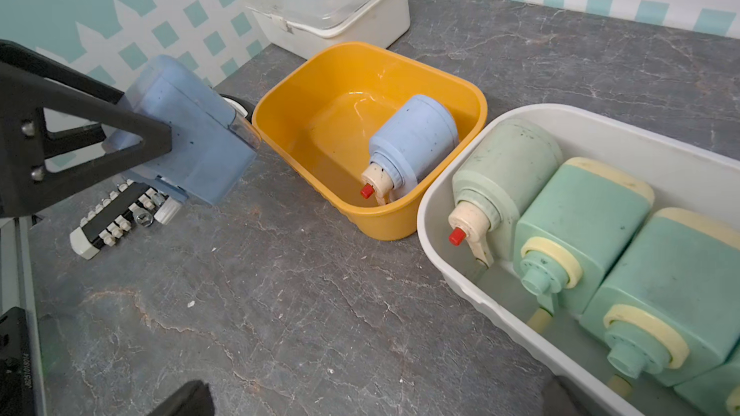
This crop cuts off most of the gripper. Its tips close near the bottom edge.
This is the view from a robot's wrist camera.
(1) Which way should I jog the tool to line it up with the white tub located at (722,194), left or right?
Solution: Right
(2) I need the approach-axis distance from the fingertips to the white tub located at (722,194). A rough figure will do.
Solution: 14 cm
